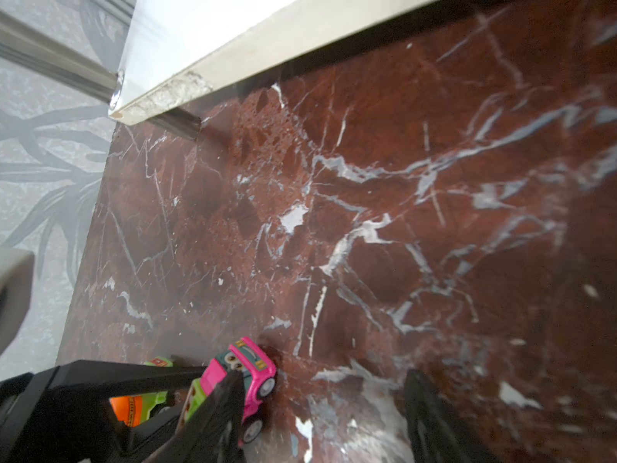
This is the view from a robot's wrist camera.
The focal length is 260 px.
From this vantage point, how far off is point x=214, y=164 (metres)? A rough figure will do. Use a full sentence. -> The range from the camera to point x=214, y=164 is 0.23 metres.
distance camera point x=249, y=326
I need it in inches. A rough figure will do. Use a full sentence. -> Point x=249, y=326 lies at roughly 6 inches from the camera.
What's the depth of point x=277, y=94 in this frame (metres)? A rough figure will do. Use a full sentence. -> Point x=277, y=94 has a depth from the camera of 0.19 metres.
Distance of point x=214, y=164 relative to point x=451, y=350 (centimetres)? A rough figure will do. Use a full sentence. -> The estimated distance from point x=214, y=164 to point x=451, y=350 is 21 centimetres.
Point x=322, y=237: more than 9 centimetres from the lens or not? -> Yes
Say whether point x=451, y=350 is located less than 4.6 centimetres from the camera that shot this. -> No
